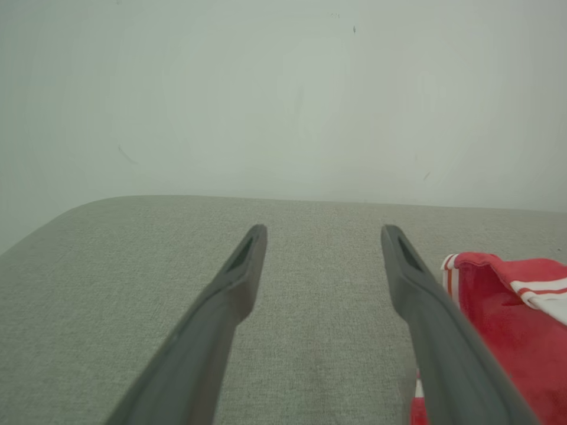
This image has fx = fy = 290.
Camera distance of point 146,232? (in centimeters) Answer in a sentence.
The depth of point 146,232 is 33.8 cm.
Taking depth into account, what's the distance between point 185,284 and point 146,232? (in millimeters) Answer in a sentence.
distance from point 185,284 to point 146,232 is roughly 114 mm
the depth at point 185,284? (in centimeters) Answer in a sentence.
Point 185,284 is at a depth of 25.6 cm.
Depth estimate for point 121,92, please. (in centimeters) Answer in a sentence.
Measured from the camera, point 121,92 is 49.4 cm away.
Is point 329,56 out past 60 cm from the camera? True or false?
false
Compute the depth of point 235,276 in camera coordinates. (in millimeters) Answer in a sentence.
Along the camera's viewing axis, point 235,276 is 82 mm out.
